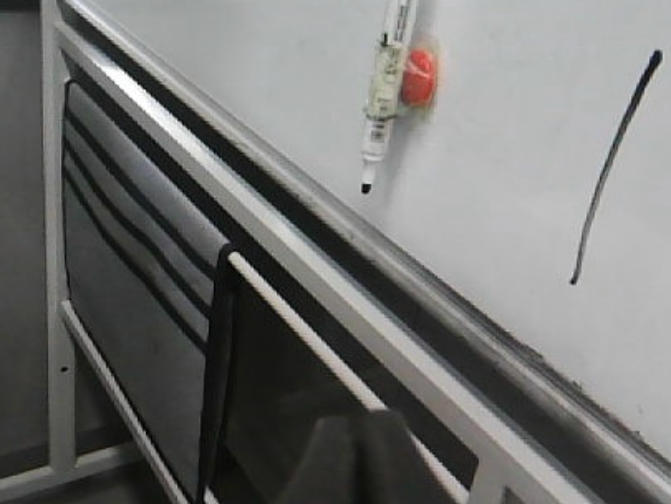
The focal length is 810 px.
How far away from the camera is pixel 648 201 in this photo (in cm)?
31.0

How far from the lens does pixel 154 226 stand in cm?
75.7

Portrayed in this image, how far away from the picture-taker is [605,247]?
1.086 ft

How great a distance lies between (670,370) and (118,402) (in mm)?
753

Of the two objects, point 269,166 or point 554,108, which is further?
point 269,166

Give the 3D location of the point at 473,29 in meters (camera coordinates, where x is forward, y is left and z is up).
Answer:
(0.377, -0.064, 0.104)

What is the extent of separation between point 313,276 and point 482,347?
158 mm

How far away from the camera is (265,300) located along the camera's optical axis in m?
0.604

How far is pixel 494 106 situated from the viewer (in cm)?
37.3

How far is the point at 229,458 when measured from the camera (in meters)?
0.731

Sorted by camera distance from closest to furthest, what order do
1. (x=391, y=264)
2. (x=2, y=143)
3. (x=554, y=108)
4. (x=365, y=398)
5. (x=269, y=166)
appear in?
(x=554, y=108), (x=391, y=264), (x=365, y=398), (x=269, y=166), (x=2, y=143)

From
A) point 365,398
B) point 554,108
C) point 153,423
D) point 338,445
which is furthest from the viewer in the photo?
point 153,423

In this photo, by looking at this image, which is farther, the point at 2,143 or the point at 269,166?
the point at 2,143

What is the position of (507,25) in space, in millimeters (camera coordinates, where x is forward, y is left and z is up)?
(358, -76, 100)

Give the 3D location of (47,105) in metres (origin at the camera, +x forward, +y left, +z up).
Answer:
(0.971, 0.338, 0.172)

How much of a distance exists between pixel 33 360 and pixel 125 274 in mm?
435

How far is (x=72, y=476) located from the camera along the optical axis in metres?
1.339

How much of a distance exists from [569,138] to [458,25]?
0.282 ft

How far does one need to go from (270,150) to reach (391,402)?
0.197 metres

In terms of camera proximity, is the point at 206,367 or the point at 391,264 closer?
the point at 391,264

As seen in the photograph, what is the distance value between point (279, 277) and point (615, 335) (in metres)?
0.301

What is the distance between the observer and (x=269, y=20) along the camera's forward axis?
0.534 metres

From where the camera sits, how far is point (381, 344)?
1.549 feet
